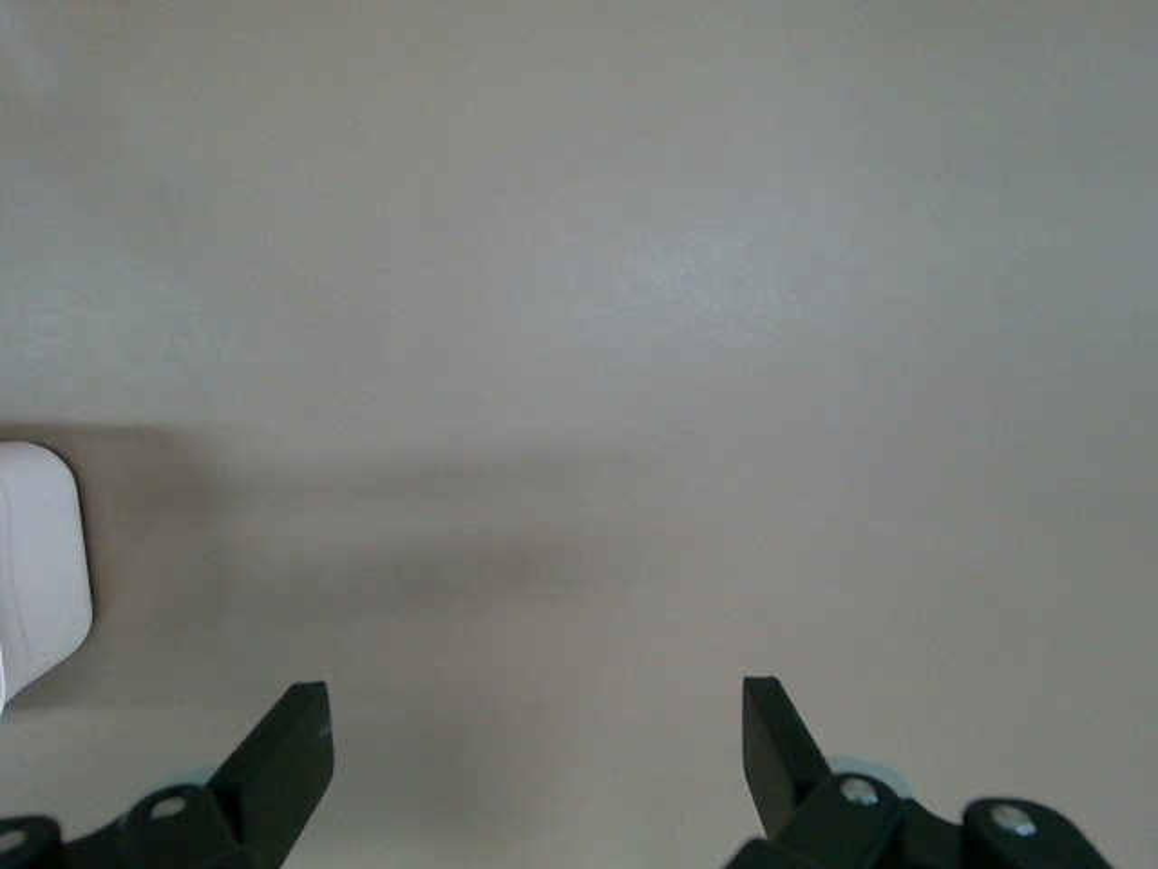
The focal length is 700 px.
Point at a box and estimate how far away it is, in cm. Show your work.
Pixel: (37, 571)
Opposite edges: (47, 449), (47, 672)
Size in pixels = 672 - 449 = 223 px
Real size ~ 18.2 cm
Distance from the camera = focal length * real size / size in pixels = 700 * 18.2 / 223 = 57.1 cm
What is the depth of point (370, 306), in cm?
59.3
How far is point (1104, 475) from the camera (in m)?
0.608
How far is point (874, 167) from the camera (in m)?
0.579
